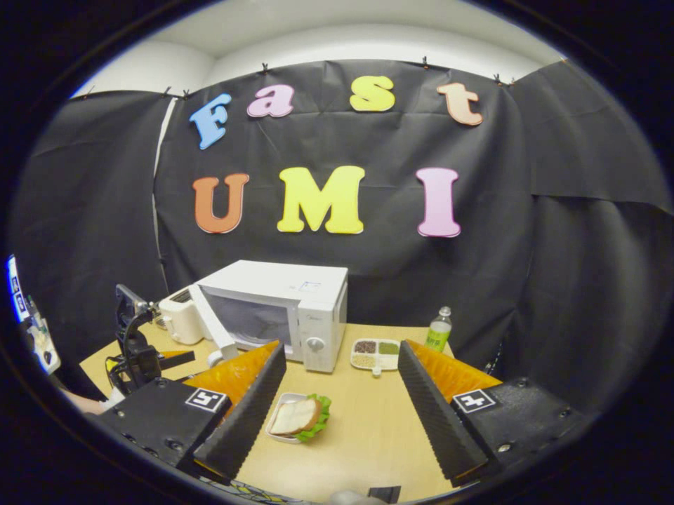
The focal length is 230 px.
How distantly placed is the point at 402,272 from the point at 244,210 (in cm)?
72.7

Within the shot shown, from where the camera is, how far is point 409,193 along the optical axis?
809 millimetres

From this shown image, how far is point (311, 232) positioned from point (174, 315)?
0.630 metres

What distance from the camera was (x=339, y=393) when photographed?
45.1 centimetres

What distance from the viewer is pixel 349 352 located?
2.071ft

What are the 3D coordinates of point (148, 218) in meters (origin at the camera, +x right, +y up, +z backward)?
(-0.859, 0.184, -0.750)

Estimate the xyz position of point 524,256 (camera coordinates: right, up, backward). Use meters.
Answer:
(0.785, -0.011, -0.703)

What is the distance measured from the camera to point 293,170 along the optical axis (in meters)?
0.883

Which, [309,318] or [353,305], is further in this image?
[353,305]

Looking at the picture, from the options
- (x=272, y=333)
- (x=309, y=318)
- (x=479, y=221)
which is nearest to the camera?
(x=309, y=318)

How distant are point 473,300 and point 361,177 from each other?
0.737m

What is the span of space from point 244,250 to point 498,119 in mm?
1352

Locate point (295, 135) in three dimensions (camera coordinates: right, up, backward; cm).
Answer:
(-17.7, 57.8, -84.3)

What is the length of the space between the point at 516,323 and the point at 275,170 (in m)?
1.314

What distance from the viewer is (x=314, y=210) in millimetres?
899

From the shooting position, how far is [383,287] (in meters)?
0.883

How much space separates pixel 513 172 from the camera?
0.671m

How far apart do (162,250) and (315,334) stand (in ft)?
2.835

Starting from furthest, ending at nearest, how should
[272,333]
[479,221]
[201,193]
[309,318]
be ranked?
[201,193] → [479,221] → [272,333] → [309,318]

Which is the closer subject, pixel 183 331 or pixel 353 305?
pixel 183 331

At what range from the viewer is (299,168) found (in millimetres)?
879

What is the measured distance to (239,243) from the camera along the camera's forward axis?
941 mm

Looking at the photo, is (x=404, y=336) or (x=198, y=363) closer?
(x=198, y=363)
